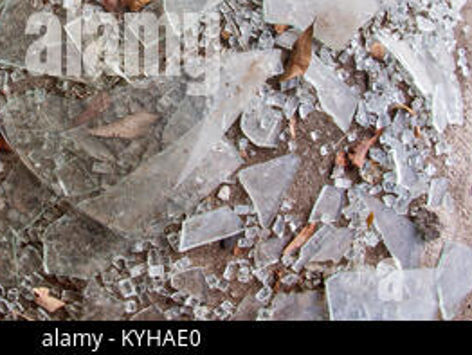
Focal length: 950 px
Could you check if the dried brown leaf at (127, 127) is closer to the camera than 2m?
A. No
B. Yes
B.
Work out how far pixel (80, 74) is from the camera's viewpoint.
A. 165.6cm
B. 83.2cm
B.
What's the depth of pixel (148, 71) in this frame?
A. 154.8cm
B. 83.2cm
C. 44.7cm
B.
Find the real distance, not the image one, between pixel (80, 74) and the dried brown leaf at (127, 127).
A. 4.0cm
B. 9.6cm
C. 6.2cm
C.
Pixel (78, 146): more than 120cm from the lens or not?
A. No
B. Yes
A.
